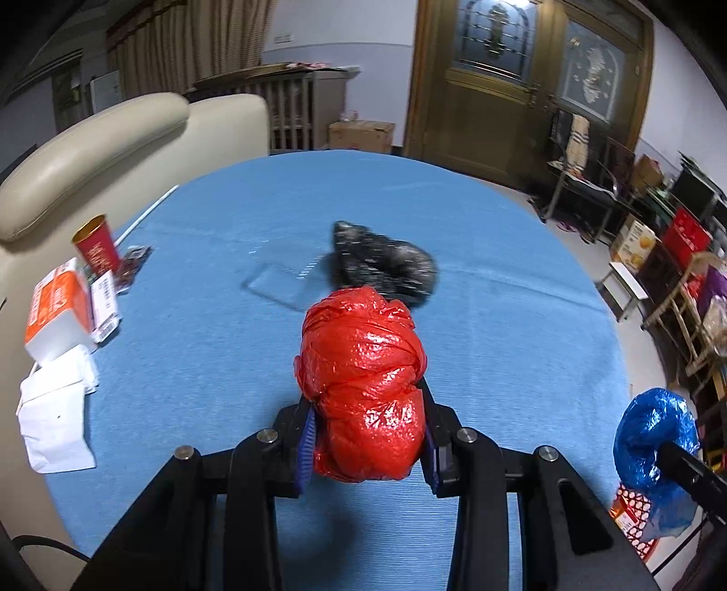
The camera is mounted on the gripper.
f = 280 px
1. Give an estimate of the distance between the black bag wad seen at (382, 264) and the spot at (246, 373). Report lengths in cm. Just the number.
15.7
2. Give an estimate of the distance between the spot at (177, 157) and the spot at (388, 81). Report lengths in cm. Just the number.
214.5
3. Give an estimate of the distance between the spot at (377, 418) and the spot at (321, 222). Report lengths in cm. Just the number.
33.7
4. Give an estimate of the distance between the spot at (218, 300) and the spot at (161, 239). Report lengths in cm. Just the number.
20.8
5. Depth difference? the black bag wad seen at (382, 264) vs. the spot at (246, 373). Report lengths in cm. Just the number.
4.1
